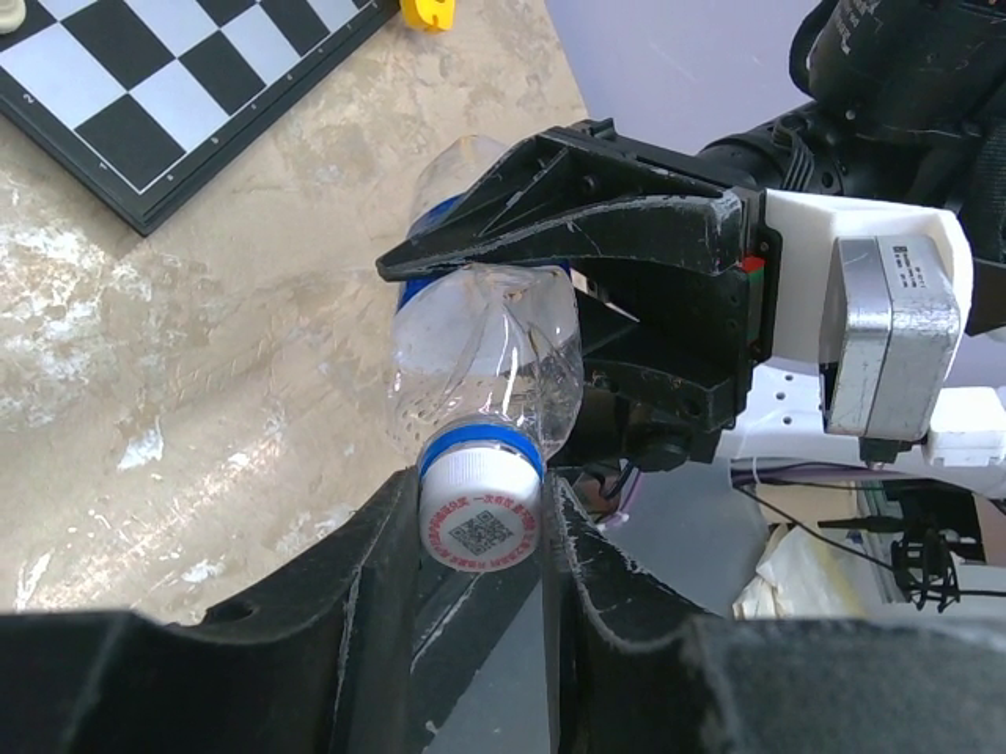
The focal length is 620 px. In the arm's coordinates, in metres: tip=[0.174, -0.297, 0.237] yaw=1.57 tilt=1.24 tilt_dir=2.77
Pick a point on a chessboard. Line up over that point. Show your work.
Chessboard: at (145, 93)
Spot straight below the gripper: (479, 482)
Error right in the picture ≈ -0.038 m
Error up in the picture ≈ 0.199 m
Picture right, in the arm's axes = (cos(yaw), sin(yaw)) = (cos(1.57), sin(1.57)) = (0.001, 1.000)
Picture up, in the arm's axes = (-sin(yaw), cos(yaw)) = (-1.000, 0.001)
Move = error right × picture right + error up × picture up = -0.038 × (0.001, 1.000) + 0.199 × (-1.000, 0.001) = (-0.199, -0.038) m
Goal = tip + move = (0.174, -0.297) + (-0.199, -0.038) = (-0.025, -0.335) m
Distance to move = √((-0.199)² + (-0.038)²) = 0.203 m
Lined up already (within 0.02 m)? 0.203 ≥ 0.02, so no
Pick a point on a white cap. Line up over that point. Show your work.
White cap: at (480, 495)
Spot straight below the gripper: (479, 482)
Error right in the picture ≈ -0.010 m
Error up in the picture ≈ -0.003 m
Picture right, in the arm's axes = (cos(yaw), sin(yaw)) = (cos(1.57), sin(1.57)) = (0.001, 1.000)
Picture up, in the arm's axes = (-sin(yaw), cos(yaw)) = (-1.000, 0.001)
Move = error right × picture right + error up × picture up = -0.010 × (0.001, 1.000) + (-0.003) × (-1.000, 0.001) = (0.003, -0.010) m
Goal = tip + move = (0.174, -0.297) + (0.003, -0.010) = (0.177, -0.307) m
Distance to move = √(0.003² + (-0.010)²) = 0.010 m
Lined up already (within 0.02 m)? 0.010 < 0.02, so yes
